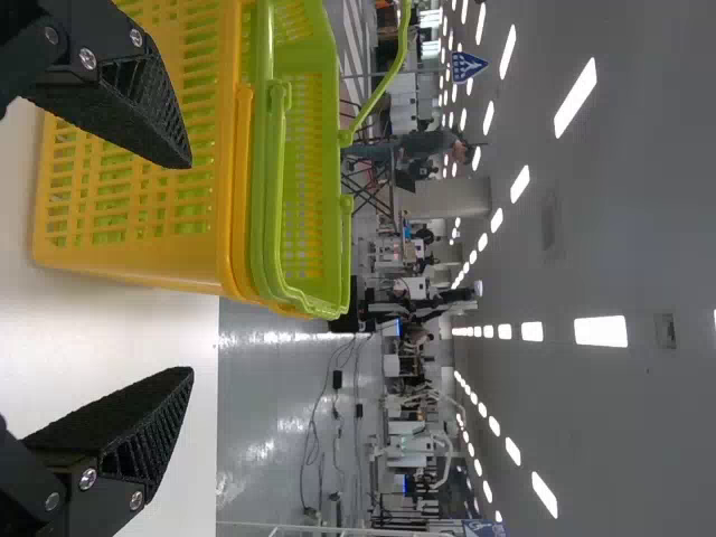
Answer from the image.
<question>What distance is the spot at (253, 271) from the camera at?</question>
<answer>0.27 m</answer>
<question>how far the spot at (140, 165) from the spot at (548, 209)</question>
<answer>5.83 m</answer>
<question>is the spot at (140, 165) closer than 0.5 m to the camera
Yes or no?</question>
<answer>yes</answer>
<question>Estimate depth: the spot at (619, 309).</question>
<answer>3.84 m</answer>
<question>Quick one: depth of the spot at (650, 274)?</question>
<answer>3.33 m</answer>
<question>Who's closer to the camera, the spot at (465, 406) or the spot at (548, 209)?</question>
<answer>the spot at (548, 209)</answer>
<question>What's the depth of the spot at (458, 188) in this frame?</question>
<answer>7.62 m</answer>
<question>Using depth, how far is the spot at (619, 309) from the spot at (253, 271)?</question>
<answer>4.27 m</answer>
